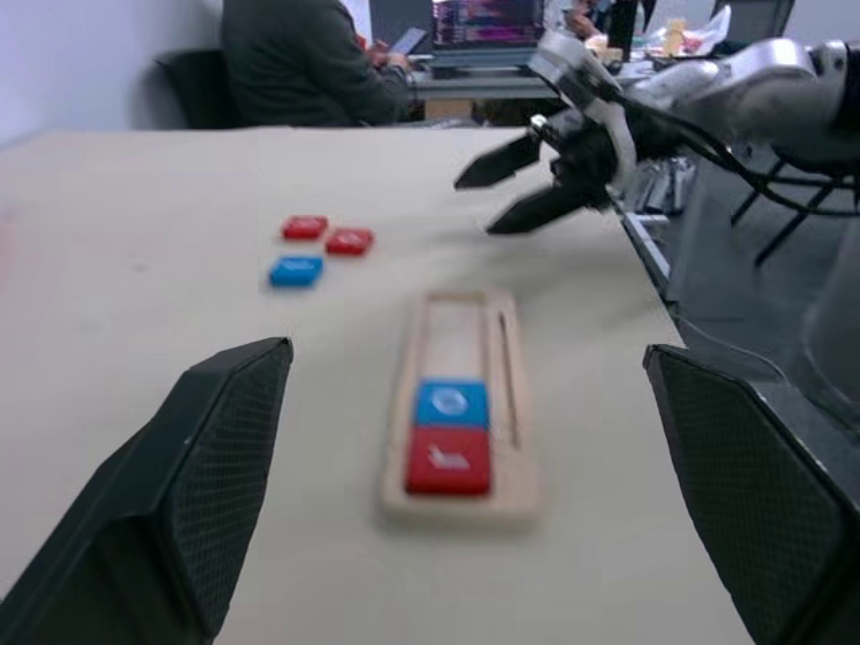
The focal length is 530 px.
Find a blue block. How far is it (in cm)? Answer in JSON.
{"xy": [446, 402], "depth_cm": 23.3}
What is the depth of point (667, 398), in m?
0.094
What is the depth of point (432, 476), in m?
0.199
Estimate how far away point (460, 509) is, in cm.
19.3
